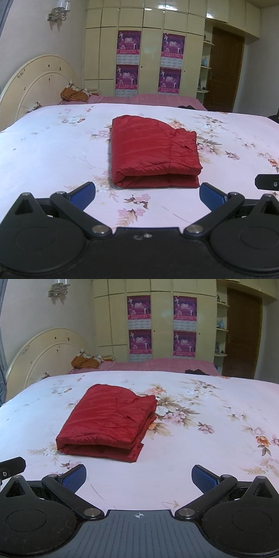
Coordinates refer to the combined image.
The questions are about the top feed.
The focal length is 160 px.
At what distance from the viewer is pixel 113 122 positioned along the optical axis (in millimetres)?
590

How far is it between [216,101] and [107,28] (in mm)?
2636

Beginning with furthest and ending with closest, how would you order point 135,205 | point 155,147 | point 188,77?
point 188,77 > point 155,147 > point 135,205

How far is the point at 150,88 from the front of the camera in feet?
8.567

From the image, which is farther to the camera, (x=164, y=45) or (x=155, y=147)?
(x=164, y=45)

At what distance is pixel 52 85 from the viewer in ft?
4.873

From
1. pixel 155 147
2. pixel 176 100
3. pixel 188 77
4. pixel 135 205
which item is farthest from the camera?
pixel 188 77

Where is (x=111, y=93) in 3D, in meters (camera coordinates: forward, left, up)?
(2.636, 0.492, 0.794)

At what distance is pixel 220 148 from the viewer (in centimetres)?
56.4

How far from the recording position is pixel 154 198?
1.122 feet

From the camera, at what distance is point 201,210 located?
1.004 feet

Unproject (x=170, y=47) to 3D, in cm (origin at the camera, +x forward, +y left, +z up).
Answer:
(226.6, -48.1, 151.7)

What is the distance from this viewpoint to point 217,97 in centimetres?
310.3

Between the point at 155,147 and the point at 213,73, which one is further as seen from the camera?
the point at 213,73

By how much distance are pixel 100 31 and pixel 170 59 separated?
1254 millimetres

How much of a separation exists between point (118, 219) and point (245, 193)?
33.7 cm

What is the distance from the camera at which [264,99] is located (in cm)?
222.8

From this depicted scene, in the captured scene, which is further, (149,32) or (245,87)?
(245,87)

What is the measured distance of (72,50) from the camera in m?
1.859

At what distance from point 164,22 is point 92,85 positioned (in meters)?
1.605

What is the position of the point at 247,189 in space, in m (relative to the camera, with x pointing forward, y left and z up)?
(0.357, -0.301, -0.139)

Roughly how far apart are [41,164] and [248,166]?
26.46 inches

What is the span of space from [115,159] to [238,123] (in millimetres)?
805
